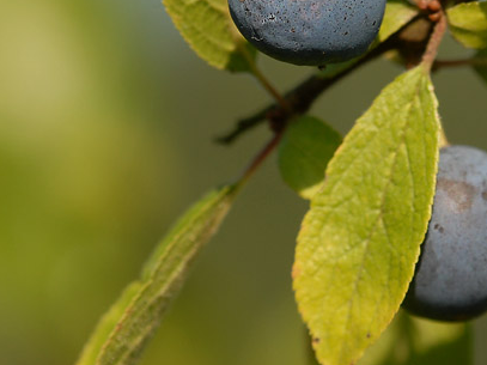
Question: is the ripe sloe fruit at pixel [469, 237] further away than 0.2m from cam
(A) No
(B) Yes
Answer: A

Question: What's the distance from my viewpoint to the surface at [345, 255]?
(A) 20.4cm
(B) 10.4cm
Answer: B

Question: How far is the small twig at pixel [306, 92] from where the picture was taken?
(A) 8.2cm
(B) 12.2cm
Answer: B

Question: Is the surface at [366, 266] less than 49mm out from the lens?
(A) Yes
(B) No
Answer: B

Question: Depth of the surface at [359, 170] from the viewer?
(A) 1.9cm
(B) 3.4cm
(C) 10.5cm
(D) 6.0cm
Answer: C

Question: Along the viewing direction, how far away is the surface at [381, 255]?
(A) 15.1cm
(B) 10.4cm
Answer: B

